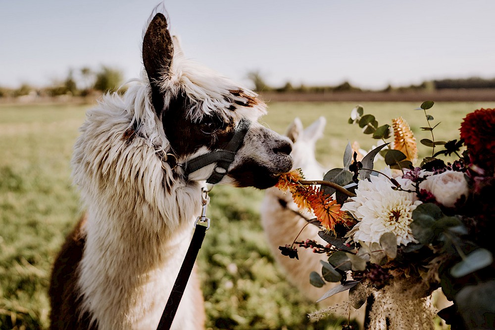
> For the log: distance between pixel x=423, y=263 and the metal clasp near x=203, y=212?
35.5 centimetres
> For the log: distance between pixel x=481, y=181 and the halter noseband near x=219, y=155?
39.8 centimetres
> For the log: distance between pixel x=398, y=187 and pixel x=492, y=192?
10.1 centimetres
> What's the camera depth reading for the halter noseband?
67.9 centimetres
